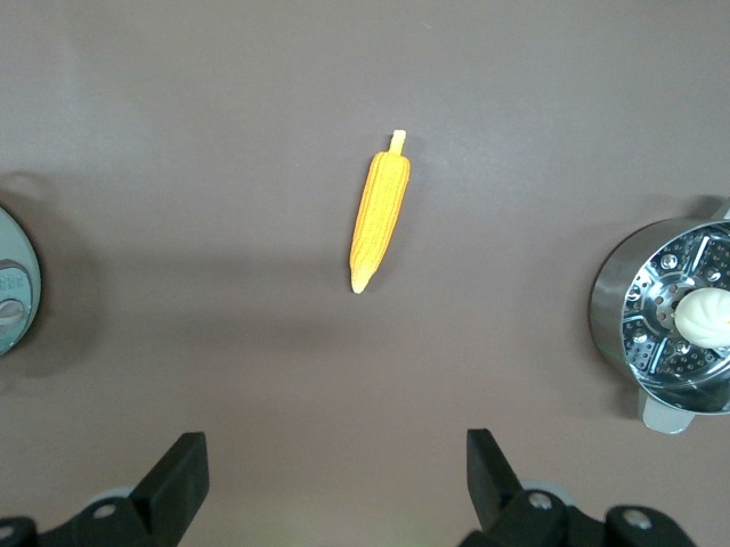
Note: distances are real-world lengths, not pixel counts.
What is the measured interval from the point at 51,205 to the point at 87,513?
2.052 ft

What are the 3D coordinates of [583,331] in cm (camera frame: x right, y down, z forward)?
(29.4, 7.6, 59.9)

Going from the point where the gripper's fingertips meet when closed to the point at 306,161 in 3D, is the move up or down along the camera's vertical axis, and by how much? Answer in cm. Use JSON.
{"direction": "up", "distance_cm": 20.8}

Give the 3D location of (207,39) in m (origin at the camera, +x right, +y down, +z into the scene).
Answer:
(-0.203, -0.298, 0.552)

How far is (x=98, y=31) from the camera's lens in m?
0.554

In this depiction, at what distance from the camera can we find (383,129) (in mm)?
565

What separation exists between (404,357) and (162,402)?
13.89 inches

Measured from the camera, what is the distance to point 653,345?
60.1 centimetres

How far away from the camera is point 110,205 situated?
0.588 metres

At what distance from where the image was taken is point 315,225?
0.586m

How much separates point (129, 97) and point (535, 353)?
0.637 meters

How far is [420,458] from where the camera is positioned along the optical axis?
2.078 ft

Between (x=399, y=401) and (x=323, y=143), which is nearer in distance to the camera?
(x=323, y=143)

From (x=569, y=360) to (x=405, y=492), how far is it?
302 mm

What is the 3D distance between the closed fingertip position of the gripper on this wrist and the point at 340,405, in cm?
47.7

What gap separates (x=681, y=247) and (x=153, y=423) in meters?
0.771

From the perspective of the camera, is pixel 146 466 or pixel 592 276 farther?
pixel 146 466

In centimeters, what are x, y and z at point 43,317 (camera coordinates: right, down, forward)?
(-45.6, 5.9, 61.5)

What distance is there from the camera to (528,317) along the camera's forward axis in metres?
0.598

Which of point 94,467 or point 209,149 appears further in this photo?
point 94,467

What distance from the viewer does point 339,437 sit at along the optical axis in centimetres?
63.1

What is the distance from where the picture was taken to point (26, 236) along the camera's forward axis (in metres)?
0.594

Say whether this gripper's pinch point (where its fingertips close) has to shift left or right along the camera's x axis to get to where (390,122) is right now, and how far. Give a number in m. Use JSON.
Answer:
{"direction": "right", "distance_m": 0.040}

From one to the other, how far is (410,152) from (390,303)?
0.660 feet

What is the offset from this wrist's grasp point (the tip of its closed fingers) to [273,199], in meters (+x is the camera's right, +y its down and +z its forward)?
(-0.114, -0.159, 0.418)
